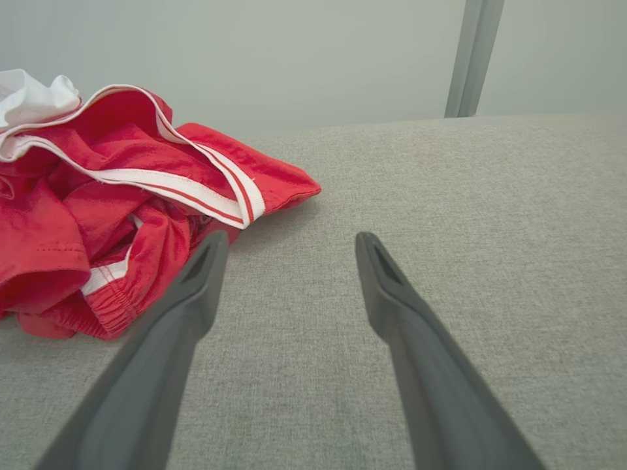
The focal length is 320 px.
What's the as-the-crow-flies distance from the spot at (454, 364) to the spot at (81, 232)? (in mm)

191 mm.

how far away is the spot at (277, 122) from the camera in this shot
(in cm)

70 cm.

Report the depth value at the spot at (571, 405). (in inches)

6 in.

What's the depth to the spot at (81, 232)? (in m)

0.17 m.

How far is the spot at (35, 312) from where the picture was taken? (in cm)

16 cm.

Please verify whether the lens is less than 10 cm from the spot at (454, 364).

Yes.

